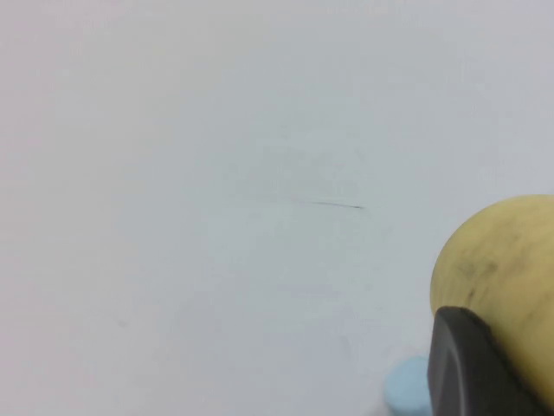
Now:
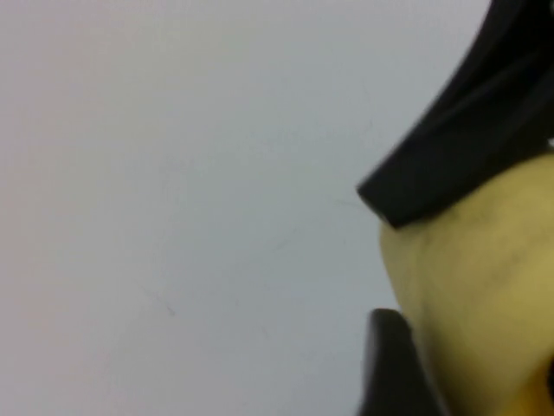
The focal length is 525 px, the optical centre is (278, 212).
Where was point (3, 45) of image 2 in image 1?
out of view
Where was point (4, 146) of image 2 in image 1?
out of view
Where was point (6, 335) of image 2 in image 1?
out of view
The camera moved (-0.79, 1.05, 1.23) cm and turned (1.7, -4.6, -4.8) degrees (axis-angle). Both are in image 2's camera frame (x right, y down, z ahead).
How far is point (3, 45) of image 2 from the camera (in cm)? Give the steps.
Same point in image 1: out of view, so can't triangulate
Depth by eye: about 26.5 cm
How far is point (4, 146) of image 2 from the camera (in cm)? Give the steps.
Same point in image 1: out of view, so can't triangulate
Depth by eye: about 25.5 cm
